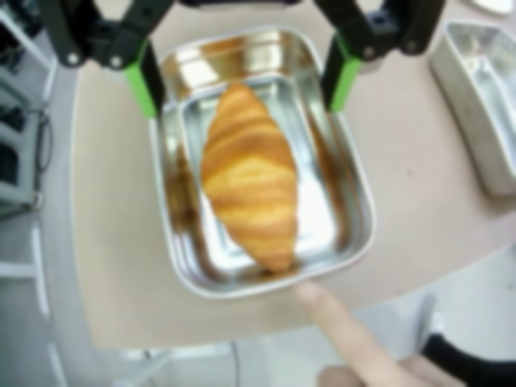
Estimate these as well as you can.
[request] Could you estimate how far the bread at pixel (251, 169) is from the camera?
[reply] around 181 mm
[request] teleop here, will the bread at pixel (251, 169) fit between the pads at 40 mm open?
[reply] no
